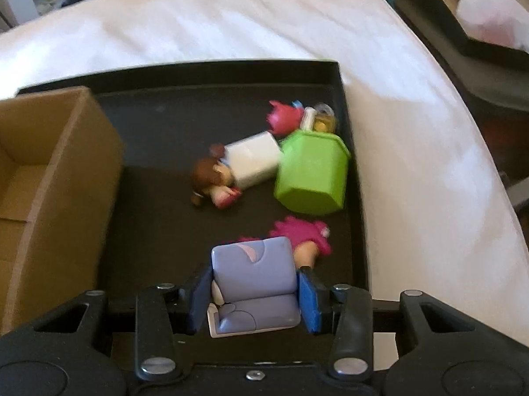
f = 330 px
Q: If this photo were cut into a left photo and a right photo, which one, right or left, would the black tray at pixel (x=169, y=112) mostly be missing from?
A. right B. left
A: A.
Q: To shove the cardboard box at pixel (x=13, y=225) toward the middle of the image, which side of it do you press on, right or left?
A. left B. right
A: A.
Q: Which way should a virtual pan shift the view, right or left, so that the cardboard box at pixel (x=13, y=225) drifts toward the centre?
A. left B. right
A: A.
